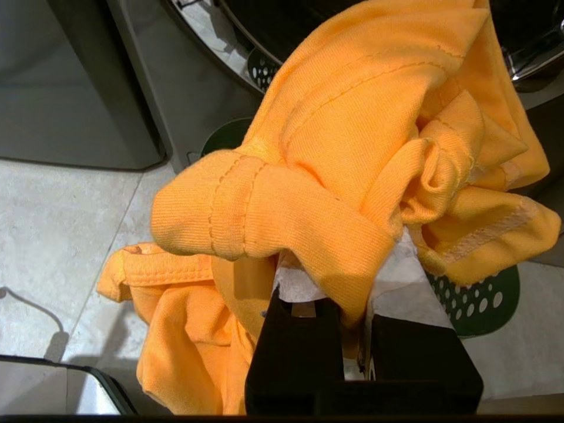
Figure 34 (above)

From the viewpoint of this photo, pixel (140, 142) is 0.760 m away.
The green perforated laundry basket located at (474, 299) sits 0.494 m from the camera.
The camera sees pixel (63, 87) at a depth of 0.629 m.
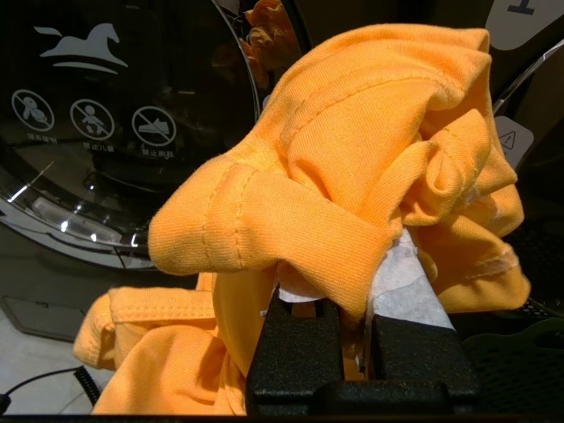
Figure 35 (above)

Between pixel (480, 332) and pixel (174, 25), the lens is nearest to pixel (174, 25).
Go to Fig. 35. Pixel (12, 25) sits 0.432 m from the camera.
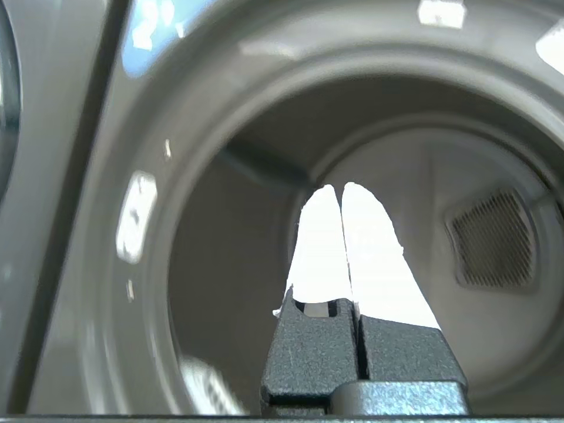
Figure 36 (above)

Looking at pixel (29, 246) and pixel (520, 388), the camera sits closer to pixel (29, 246).
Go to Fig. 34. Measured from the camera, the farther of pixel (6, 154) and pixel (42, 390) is pixel (6, 154).
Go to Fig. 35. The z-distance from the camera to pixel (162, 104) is 0.467 m.
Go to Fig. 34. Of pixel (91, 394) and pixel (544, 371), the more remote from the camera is pixel (544, 371).
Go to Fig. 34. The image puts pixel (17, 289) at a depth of 0.720 m.
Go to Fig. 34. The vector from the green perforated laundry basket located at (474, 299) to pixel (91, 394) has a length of 0.469 m.
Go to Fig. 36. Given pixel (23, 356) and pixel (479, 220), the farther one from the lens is pixel (479, 220).
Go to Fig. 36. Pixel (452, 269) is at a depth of 0.867 m.
